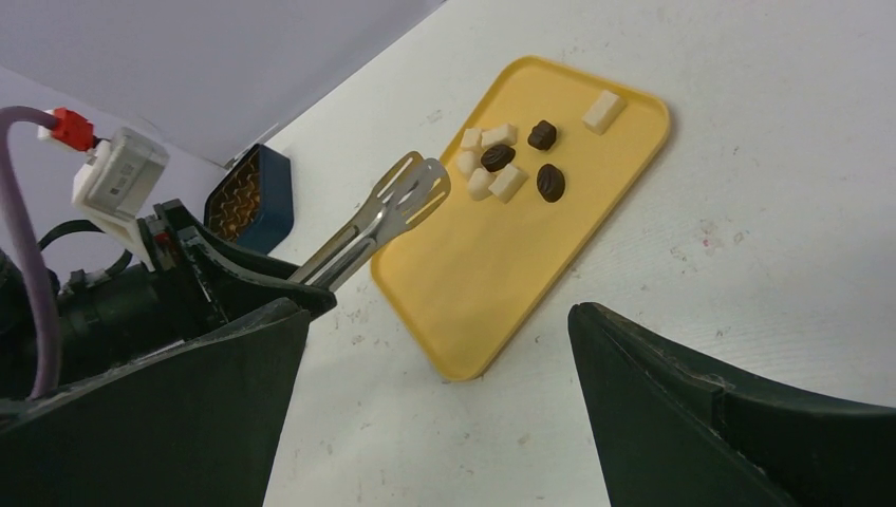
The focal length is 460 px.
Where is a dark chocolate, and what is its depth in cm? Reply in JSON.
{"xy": [548, 180], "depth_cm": 41.5}
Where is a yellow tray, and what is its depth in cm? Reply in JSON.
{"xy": [468, 271], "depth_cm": 46.1}
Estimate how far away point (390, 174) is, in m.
0.373
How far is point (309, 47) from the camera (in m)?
0.785
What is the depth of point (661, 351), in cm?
9.8
